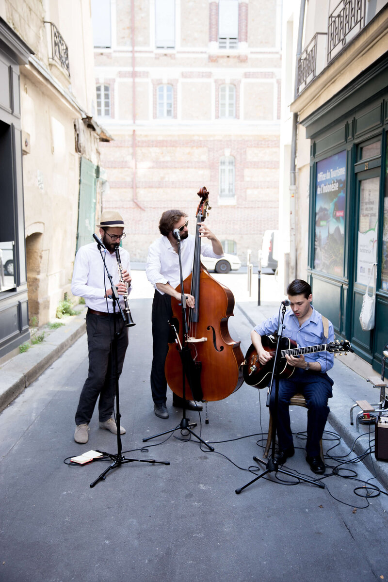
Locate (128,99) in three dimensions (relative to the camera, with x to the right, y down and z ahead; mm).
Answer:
(-3410, -10027, 26375)

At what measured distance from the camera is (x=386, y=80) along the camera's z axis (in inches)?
231

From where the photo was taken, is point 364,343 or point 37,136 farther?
point 37,136

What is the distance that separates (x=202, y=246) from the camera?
16.1ft

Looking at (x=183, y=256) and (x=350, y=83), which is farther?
(x=350, y=83)

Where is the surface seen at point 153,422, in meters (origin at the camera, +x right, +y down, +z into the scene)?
(-0.40, 1.29, 4.95)

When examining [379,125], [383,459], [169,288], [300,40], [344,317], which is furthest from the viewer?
[300,40]

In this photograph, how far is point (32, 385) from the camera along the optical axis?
6.22 metres

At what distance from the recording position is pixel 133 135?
26516mm

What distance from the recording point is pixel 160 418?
505 centimetres

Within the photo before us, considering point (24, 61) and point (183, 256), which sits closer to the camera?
point (183, 256)

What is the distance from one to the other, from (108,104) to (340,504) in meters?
26.4

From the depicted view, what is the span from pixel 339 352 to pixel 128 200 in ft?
78.7

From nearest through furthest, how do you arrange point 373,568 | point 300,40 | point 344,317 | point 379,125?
point 373,568 → point 379,125 → point 344,317 → point 300,40

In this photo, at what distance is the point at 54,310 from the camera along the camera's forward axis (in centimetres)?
982

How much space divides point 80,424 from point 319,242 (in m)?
6.04

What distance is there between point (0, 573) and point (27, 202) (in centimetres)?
628

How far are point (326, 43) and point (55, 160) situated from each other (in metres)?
5.38

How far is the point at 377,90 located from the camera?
20.1ft

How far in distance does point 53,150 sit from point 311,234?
202 inches

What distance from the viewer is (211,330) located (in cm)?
450

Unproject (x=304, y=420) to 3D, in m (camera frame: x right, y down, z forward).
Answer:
(1.13, 1.31, 5.13)

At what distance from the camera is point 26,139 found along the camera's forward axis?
25.3 feet
